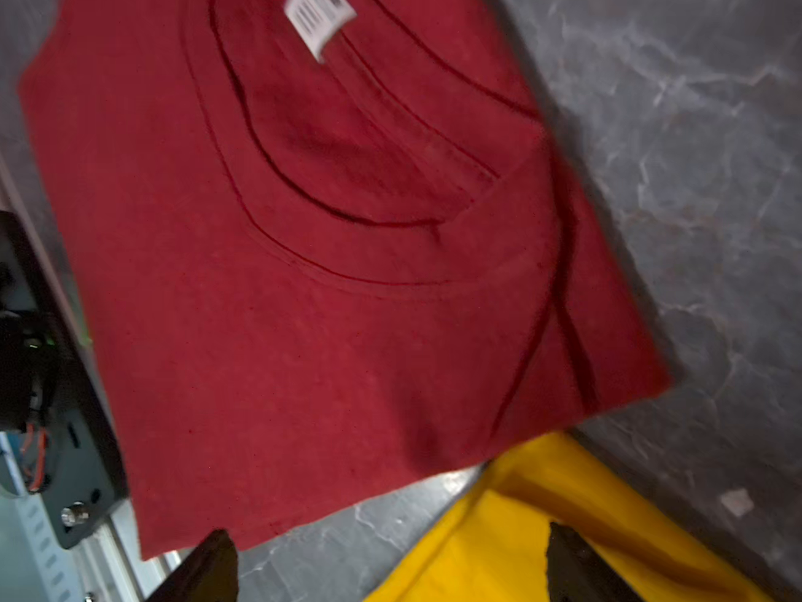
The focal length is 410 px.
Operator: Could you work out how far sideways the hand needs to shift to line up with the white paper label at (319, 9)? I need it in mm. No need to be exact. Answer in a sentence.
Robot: That's 26mm to the left.
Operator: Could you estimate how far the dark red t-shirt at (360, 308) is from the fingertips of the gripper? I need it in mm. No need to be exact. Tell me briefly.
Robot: Approximately 78mm.
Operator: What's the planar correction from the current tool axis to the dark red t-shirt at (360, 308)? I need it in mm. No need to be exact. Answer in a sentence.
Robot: You'd move 10mm to the left and 24mm up.
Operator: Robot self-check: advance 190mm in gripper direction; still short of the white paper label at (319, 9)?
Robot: no
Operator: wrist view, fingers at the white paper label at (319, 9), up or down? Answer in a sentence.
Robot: Move up in the image.
